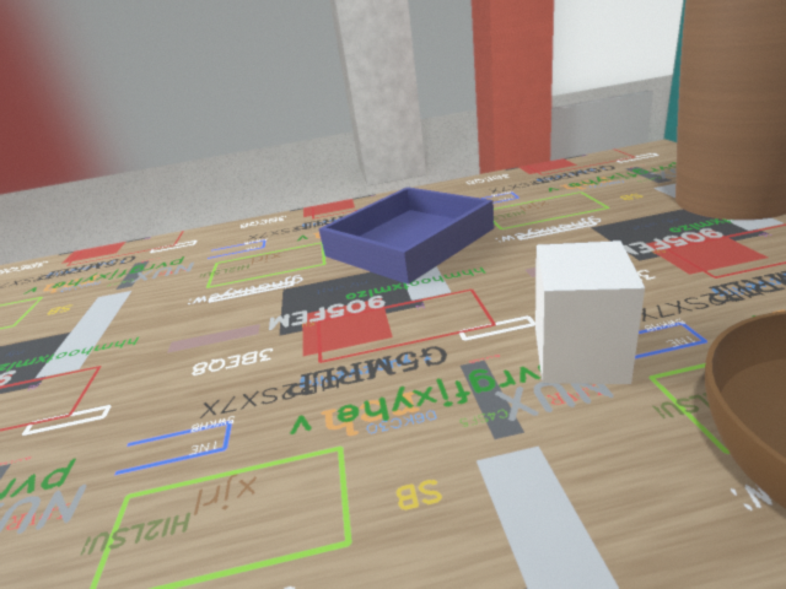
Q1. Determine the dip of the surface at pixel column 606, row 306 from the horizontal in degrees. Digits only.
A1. 90

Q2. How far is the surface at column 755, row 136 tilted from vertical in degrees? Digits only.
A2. 6

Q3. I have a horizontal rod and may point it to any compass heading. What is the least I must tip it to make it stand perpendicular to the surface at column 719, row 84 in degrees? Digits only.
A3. 5

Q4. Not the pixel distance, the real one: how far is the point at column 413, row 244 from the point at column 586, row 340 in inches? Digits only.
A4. 4.3

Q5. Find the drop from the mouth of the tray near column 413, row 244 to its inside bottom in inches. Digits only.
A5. 0.6

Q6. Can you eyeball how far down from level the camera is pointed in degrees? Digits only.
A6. 30

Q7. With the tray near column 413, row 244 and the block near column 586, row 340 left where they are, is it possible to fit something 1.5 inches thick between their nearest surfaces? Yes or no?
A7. yes

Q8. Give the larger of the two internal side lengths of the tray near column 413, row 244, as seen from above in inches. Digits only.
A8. 2.9

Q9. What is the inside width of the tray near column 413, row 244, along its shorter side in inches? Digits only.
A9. 2.5

